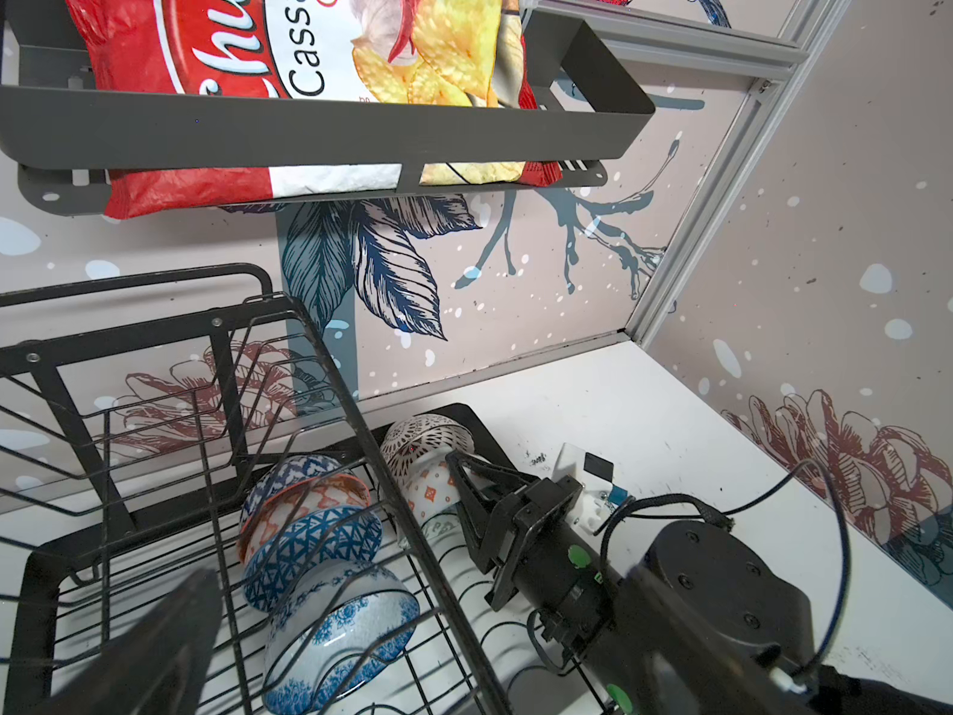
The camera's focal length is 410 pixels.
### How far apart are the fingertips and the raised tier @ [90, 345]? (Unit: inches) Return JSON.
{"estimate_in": 9.8}

